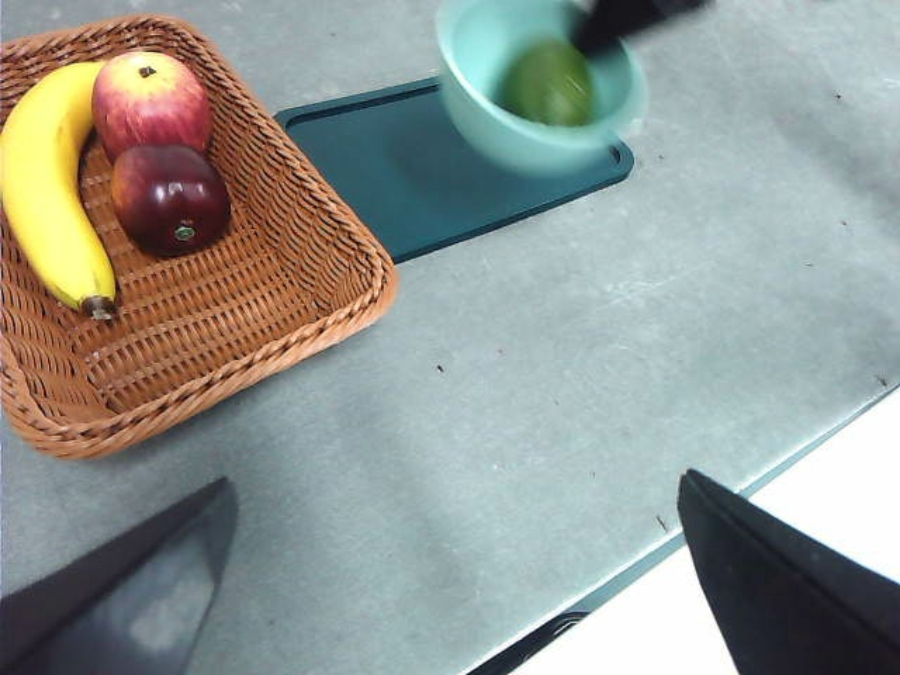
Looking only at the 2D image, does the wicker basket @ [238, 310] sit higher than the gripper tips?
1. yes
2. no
1
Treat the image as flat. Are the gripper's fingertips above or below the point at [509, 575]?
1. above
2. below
1
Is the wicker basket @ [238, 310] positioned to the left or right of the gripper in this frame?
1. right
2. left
2
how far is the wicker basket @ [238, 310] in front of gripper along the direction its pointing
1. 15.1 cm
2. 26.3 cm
2
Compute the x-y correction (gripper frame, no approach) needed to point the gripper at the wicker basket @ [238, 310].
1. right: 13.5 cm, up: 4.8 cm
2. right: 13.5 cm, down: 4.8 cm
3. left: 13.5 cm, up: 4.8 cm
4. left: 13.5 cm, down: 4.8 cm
4
